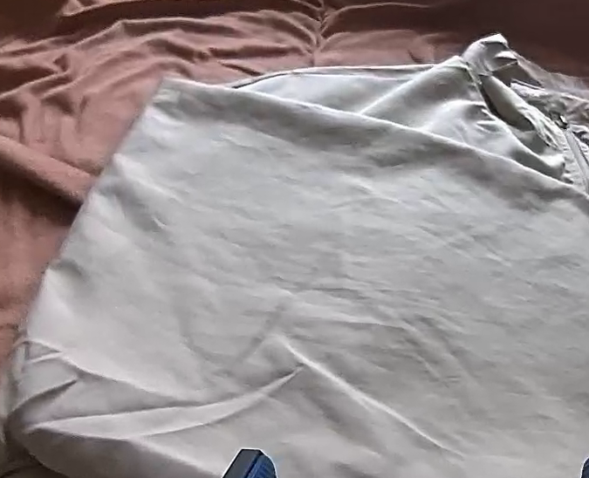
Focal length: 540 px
Give me the range from the camera to pixel <191, 153>. (Unit: cm)
Depth: 30.8cm.
How far back from the lens is pixel <243, 473>, in cm?
It's 10.0cm away.
depth from camera for pixel <95, 411>
(Unit: cm)
Close to 17.7cm.
Pixel <58, 351> is how far from the camera, in cm?
Depth: 19.5cm.
Estimate how far from the lens pixel <366, 230> is. (Unit: cm)
Depth: 26.5cm.
